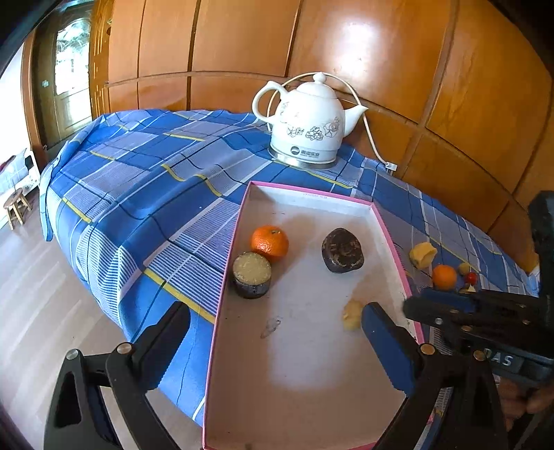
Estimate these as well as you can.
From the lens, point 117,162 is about thirty-five centimetres away.
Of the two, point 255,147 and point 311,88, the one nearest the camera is point 311,88.
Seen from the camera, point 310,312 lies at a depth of nineteen centimetres.
